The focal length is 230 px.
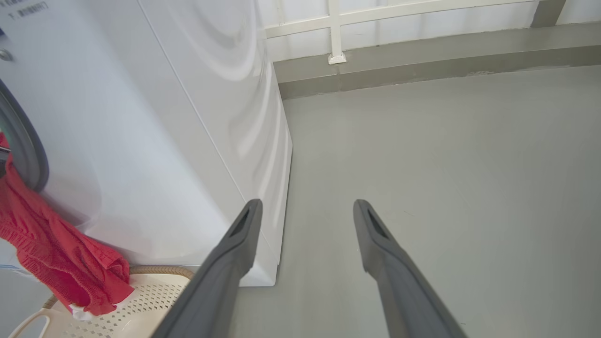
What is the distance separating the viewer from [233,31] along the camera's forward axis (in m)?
0.345

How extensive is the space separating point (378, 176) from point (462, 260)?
0.277 meters

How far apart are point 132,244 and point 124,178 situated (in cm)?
15.9

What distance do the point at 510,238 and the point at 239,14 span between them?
0.667 m

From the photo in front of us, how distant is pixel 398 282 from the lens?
2.49 inches

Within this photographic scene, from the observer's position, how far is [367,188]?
61.3cm

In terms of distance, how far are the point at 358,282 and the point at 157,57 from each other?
1.512 ft

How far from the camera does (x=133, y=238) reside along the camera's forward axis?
0.318m

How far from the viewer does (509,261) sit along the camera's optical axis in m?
0.428

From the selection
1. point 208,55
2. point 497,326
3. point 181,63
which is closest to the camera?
point 181,63

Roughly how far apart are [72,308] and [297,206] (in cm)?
45.5

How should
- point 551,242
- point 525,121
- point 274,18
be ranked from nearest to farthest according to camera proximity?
point 551,242, point 525,121, point 274,18

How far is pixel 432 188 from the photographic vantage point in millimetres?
576

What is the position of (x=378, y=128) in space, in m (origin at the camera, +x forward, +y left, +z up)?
(0.780, -0.268, 0.201)

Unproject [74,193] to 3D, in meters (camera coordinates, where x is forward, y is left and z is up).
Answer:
(0.280, 0.281, -0.007)

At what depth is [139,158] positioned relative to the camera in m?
0.208

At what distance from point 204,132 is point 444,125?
2.502ft

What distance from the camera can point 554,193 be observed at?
19.78 inches

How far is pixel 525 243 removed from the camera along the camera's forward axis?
444 mm

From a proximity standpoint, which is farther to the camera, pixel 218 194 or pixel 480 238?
pixel 480 238

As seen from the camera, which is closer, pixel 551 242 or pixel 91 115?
pixel 91 115

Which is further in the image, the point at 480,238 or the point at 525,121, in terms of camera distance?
the point at 525,121

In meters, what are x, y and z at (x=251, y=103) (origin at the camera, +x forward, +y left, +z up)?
(0.399, 0.084, 0.147)
